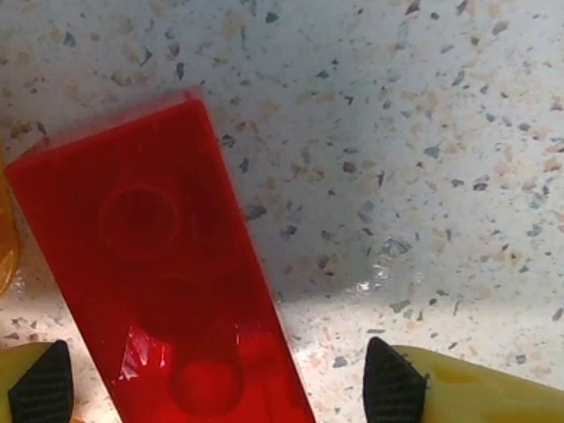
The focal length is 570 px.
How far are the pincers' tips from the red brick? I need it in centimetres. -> Approx. 2 centimetres.
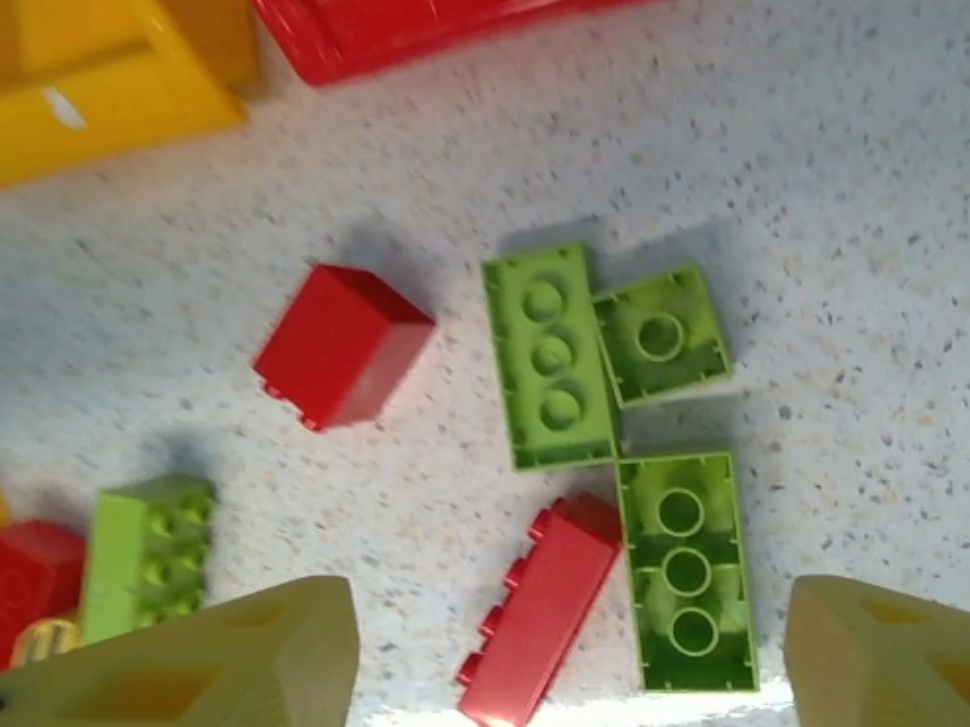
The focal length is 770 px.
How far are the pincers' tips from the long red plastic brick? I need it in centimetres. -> Approx. 12 centimetres.
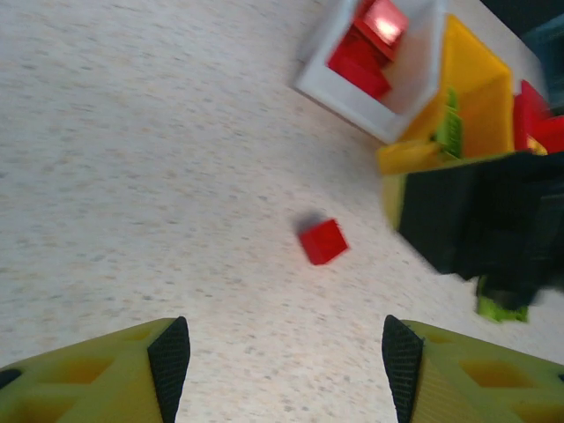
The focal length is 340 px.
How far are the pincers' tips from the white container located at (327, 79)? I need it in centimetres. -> Approx. 27 centimetres.
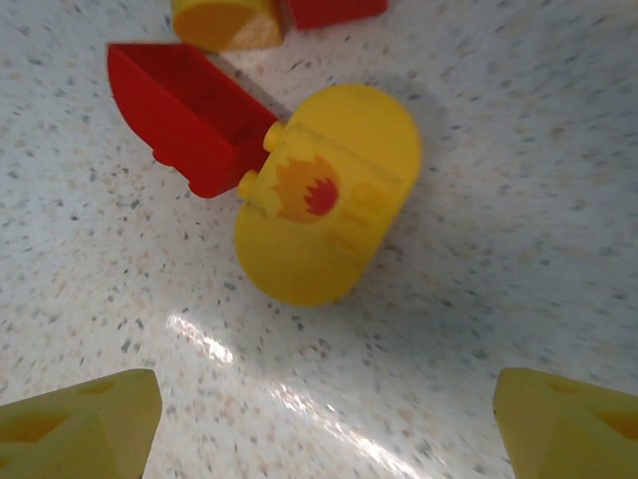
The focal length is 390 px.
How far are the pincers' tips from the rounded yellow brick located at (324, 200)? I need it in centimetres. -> Approx. 5 centimetres.
